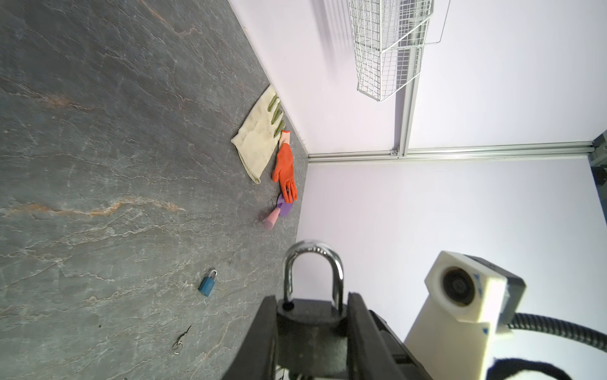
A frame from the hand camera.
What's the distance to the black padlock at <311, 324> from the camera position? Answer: 3.3 in
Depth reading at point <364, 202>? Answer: 33.5 in
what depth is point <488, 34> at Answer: 18.1 in
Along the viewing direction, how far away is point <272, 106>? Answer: 23.7 in
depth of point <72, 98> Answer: 8.8 in
